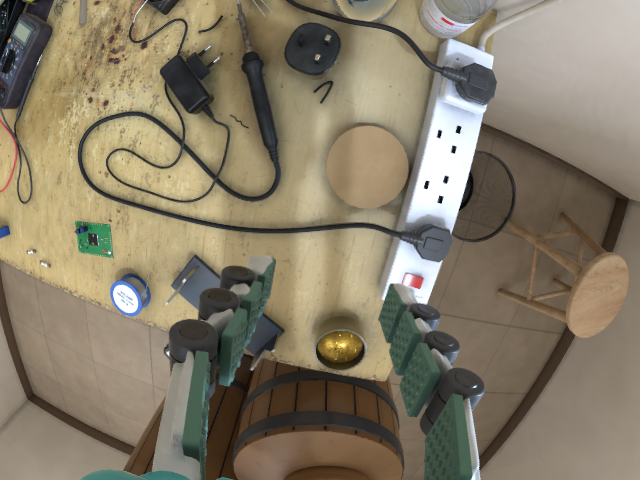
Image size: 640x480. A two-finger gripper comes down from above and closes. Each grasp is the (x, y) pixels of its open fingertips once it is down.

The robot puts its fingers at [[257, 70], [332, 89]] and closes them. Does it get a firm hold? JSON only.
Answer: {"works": false, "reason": "slips"}

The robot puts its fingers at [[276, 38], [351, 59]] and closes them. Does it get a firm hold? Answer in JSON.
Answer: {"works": true}

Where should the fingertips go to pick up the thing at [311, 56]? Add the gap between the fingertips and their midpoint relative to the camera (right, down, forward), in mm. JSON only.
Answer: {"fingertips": [[275, 57], [351, 46]], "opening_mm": 76, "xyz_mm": [-7, -187, 280]}

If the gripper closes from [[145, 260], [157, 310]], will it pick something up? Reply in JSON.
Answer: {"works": false, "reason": "slips"}

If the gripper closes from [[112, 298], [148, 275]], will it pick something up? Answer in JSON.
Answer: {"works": true}

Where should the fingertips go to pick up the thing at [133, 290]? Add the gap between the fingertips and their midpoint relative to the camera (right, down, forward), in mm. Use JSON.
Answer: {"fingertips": [[116, 271], [149, 313]], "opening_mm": 75, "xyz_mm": [-259, 73, 390]}

